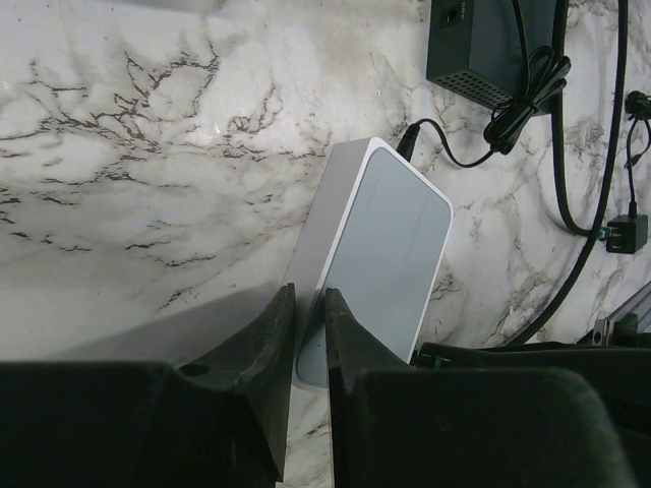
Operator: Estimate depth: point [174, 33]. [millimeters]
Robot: about 128 mm
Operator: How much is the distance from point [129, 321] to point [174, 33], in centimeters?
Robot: about 9.5 cm
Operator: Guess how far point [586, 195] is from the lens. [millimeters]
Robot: about 382 mm
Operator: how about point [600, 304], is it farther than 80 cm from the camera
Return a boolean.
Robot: false
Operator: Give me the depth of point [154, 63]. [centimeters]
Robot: about 12.5 cm
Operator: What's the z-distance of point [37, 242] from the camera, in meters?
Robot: about 0.110 m
